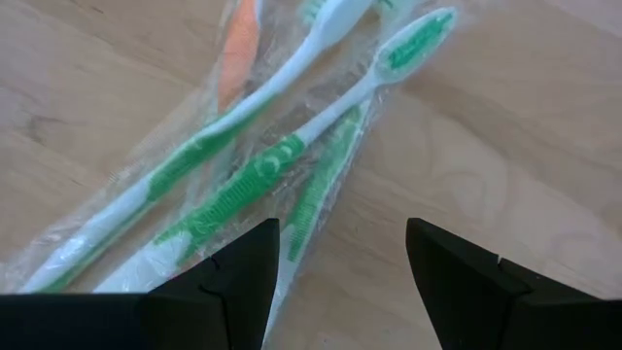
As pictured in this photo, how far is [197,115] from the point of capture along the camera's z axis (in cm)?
12.3

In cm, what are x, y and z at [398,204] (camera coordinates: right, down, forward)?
(3.4, 1.1, 12.3)

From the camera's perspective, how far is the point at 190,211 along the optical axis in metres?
0.120

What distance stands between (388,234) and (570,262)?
74mm

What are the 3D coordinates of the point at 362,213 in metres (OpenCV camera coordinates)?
(0.019, 0.015, 0.123)

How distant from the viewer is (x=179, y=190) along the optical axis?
122 millimetres

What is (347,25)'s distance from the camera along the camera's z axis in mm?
121

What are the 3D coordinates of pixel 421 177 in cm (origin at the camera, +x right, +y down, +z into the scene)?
(4.3, 0.0, 12.3)

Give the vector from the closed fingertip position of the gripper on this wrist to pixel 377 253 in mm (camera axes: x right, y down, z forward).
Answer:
(15, 12, 14)

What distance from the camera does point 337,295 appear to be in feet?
0.401

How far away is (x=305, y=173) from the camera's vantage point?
0.122 metres

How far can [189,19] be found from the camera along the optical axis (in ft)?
0.406

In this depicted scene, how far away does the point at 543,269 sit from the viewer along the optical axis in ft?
0.404

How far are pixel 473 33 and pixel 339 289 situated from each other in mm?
115

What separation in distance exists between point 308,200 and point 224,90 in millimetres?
55

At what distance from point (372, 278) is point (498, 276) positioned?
0.064 metres

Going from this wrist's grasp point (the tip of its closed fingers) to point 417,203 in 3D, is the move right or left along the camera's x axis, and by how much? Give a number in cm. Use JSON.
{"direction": "right", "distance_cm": 3.1}

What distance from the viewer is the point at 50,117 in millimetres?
123

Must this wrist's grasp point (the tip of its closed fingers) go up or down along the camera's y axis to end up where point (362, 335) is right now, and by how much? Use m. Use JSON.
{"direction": "down", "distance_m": 0.044}

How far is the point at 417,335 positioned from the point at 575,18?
5.58 inches

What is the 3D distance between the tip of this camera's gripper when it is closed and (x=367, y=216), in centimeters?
1.8

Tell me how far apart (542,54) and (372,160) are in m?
0.081
